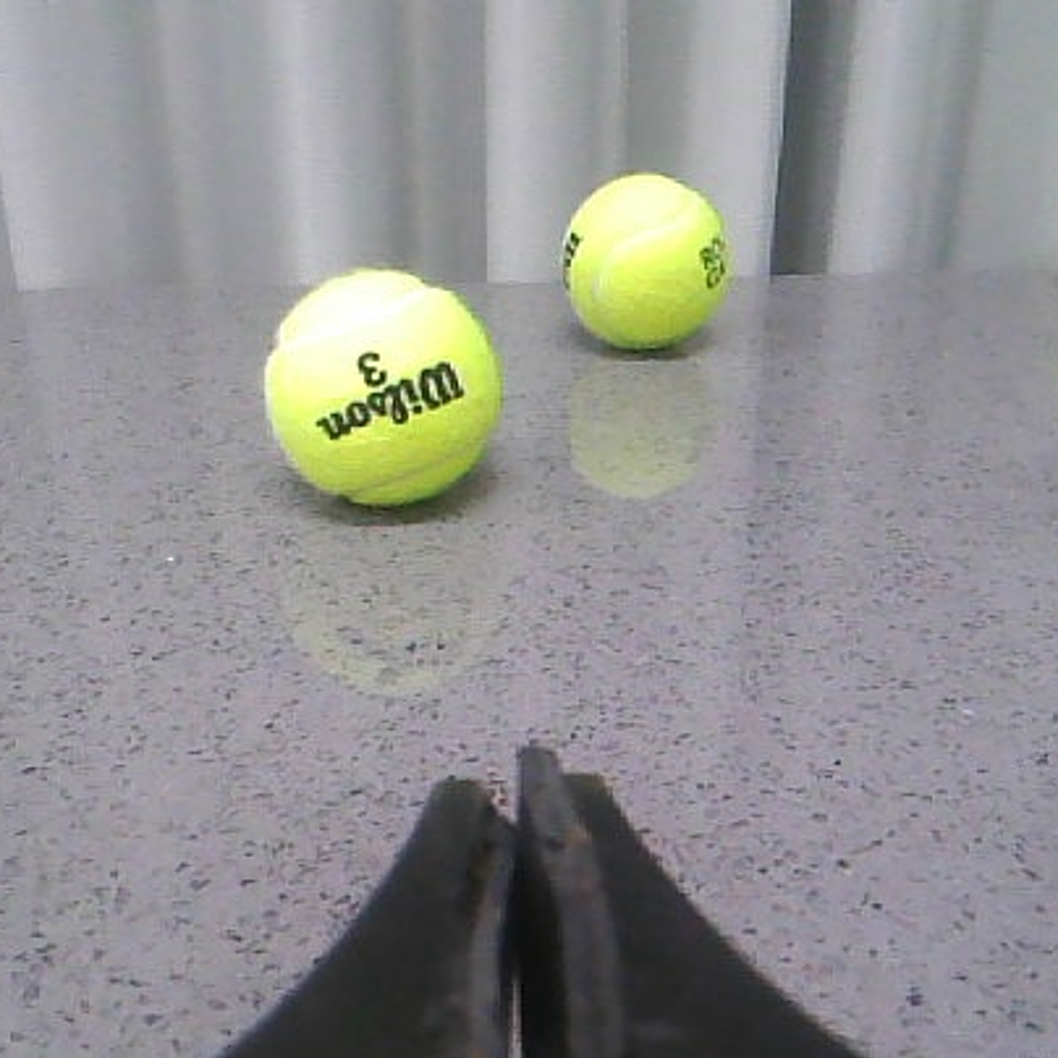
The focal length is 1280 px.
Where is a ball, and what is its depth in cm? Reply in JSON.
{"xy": [381, 386], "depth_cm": 34.7}
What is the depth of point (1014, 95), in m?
0.65
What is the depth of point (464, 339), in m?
0.36
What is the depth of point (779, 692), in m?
0.28
